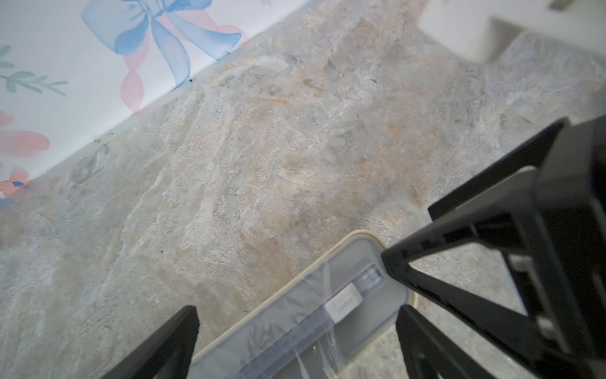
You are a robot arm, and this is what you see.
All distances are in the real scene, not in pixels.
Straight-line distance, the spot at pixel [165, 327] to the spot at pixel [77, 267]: 215 mm.
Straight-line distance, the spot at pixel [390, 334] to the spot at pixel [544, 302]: 128 mm.
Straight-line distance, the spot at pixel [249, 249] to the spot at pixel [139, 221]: 123 mm.
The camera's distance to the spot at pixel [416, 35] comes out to 278 mm.
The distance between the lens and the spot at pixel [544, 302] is 61 mm.
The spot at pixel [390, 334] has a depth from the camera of 166 mm.
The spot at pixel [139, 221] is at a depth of 221 mm.
